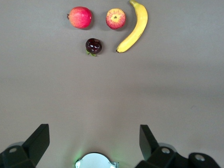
1. how far do the fingers have to go forward to get to the apple at x=116, y=19
about 37.1 centimeters
2. how much do i slide the jaws over and up or down so they're lined up on the apple at x=116, y=19
5.0 centimeters to the right, 21.7 centimeters up
